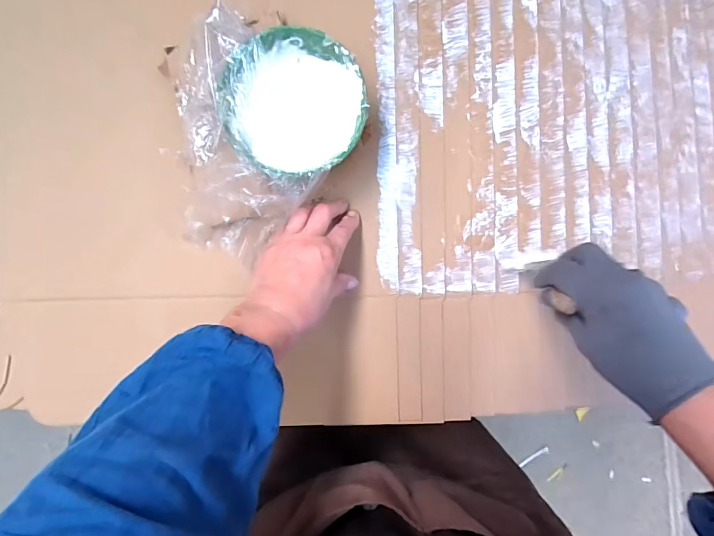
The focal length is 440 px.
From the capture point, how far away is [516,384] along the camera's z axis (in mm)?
484

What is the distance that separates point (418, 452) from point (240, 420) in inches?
14.16

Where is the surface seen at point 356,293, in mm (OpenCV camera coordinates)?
(0, 28, 469)

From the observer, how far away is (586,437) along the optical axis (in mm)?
1349

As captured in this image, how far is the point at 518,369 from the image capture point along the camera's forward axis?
48.4 cm

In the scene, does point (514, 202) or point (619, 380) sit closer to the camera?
point (619, 380)

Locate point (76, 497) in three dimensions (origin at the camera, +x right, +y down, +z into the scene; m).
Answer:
(-0.148, 0.121, 0.231)

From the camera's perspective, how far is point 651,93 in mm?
512

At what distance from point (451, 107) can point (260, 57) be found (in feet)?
0.68

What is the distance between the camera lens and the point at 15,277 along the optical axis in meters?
0.48

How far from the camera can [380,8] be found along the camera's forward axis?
1.545ft

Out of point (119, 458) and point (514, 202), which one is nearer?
point (119, 458)

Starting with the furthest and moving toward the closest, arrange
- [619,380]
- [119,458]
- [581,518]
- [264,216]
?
[581,518]
[264,216]
[619,380]
[119,458]

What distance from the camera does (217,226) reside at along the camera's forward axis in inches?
18.12

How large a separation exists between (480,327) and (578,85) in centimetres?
29.7

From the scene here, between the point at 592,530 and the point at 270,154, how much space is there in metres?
1.55

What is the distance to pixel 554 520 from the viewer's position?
0.48 metres

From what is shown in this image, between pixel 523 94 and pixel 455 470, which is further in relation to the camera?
pixel 455 470

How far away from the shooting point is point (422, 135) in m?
0.47

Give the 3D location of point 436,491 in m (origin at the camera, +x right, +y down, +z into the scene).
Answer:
(0.080, 0.225, 0.440)

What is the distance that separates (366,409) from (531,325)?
205mm

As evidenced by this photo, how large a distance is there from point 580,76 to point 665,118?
117mm

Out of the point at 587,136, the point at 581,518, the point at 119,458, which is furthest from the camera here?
the point at 581,518
